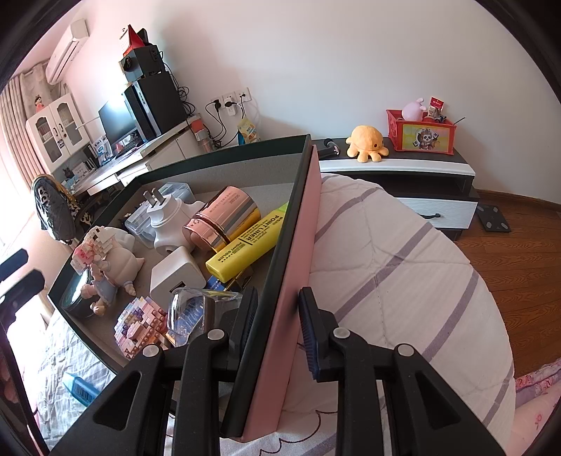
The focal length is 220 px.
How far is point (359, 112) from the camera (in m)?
0.94
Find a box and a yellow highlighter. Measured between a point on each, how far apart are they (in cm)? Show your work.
Box: pixel (416, 136), depth ≈ 75.5 cm
Yellow highlighter: pixel (258, 239), depth ≈ 15.0 cm
Difference in the image plane ≈ 80.5 cm
Depth difference = 75.5 − 15.0 = 60.5 cm
Distance = √(difference in the image plane² + depth difference²) = √(80.5² + 60.5²) = 100.7 cm
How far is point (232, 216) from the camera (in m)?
0.16
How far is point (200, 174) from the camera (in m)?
0.26
